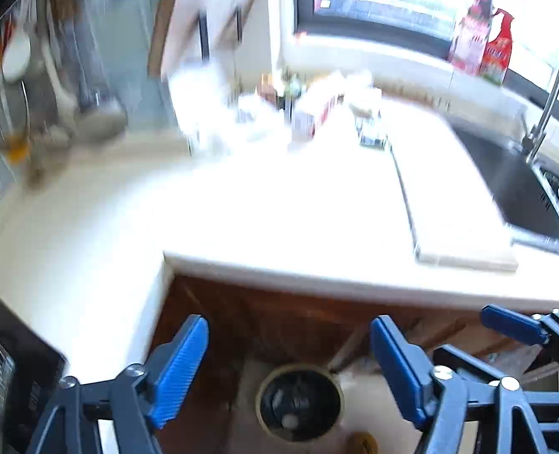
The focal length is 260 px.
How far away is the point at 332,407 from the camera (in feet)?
2.035

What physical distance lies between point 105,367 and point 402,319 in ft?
1.165

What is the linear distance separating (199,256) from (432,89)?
0.673 metres

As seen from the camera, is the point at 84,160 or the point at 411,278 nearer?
the point at 411,278

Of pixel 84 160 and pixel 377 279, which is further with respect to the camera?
pixel 84 160

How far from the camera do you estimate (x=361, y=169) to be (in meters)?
0.339

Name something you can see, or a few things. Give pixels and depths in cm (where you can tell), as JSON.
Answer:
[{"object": "sink", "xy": [514, 186]}, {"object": "white worktop", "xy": [287, 203], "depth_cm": 30.2}, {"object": "round trash bin", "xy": [300, 404], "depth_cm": 72.5}]

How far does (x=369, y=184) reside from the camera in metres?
0.319

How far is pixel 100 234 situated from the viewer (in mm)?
291

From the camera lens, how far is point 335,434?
0.659 m

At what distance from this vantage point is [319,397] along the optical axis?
72.6 cm

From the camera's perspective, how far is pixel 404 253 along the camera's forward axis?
0.820 feet

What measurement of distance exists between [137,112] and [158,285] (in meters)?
0.279

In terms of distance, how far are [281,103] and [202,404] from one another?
2.030ft

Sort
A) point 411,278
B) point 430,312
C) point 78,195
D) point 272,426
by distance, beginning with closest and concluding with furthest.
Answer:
point 411,278
point 430,312
point 78,195
point 272,426

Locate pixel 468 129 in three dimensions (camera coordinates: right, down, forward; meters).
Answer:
(0.465, -0.259, 0.487)

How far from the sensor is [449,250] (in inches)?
9.50

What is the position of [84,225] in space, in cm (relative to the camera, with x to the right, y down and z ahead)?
(-29.0, -1.1, 30.6)
